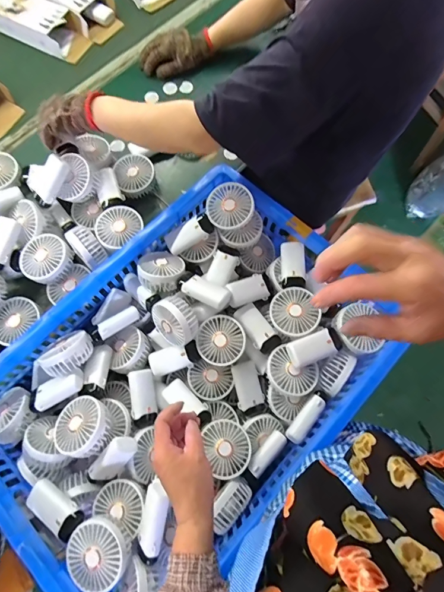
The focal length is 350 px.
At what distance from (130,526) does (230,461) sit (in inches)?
6.92

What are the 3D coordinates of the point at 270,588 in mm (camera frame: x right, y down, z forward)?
(32, 194, 248)

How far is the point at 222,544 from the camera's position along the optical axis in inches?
22.06

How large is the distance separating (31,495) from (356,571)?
1.756 feet

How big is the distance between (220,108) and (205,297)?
0.984 feet

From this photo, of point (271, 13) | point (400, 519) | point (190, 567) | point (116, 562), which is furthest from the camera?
point (271, 13)

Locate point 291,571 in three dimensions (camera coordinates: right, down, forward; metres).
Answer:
(0.047, 0.187, 0.255)

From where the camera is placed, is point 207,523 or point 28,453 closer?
point 207,523

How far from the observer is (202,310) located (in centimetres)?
63.7

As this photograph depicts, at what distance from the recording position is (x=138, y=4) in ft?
2.87

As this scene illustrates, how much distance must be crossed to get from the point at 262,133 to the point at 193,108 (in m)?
0.12

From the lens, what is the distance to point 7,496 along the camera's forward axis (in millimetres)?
524

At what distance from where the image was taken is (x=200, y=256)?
0.69m

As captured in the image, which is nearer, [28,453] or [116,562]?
[116,562]

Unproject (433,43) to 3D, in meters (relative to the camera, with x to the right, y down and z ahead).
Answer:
(0.318, -0.381, 0.524)

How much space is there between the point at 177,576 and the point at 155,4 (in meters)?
1.15

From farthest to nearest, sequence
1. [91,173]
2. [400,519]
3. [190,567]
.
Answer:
[91,173] → [190,567] → [400,519]

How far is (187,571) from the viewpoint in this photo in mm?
365

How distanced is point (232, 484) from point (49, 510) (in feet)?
0.92

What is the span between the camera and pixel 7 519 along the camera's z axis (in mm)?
505

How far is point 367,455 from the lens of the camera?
0.28 m

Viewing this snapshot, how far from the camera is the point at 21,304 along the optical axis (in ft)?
2.08

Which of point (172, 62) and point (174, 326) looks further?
point (172, 62)
